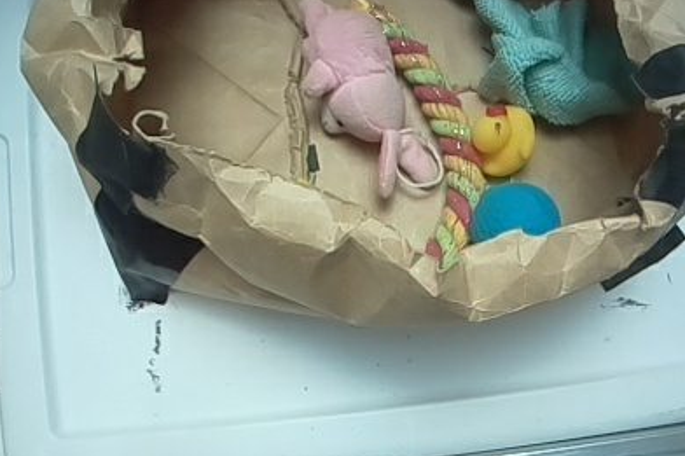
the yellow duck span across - 0.029 m
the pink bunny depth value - 0.268 m
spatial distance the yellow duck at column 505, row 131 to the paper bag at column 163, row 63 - 0.179 m
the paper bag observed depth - 0.297 m
